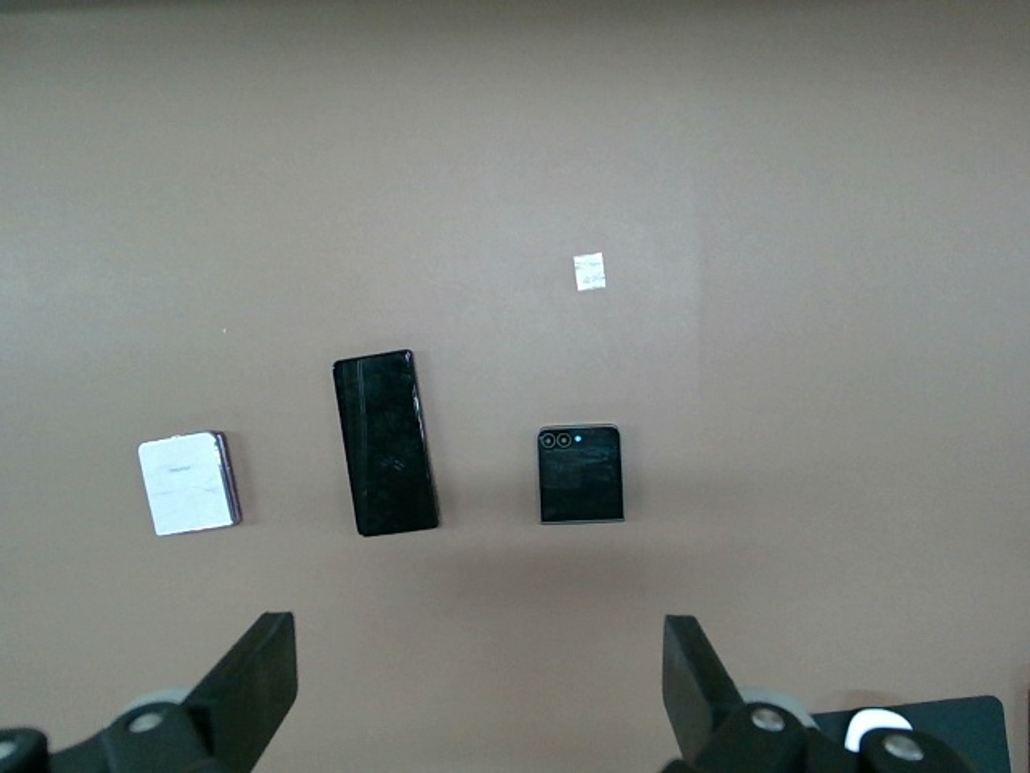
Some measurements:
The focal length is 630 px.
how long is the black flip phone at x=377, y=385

It measures roughly 15.5 cm.

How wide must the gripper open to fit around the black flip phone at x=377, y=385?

Around 7.2 cm, I'd say.

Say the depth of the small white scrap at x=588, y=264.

Estimated at 53.1 cm.

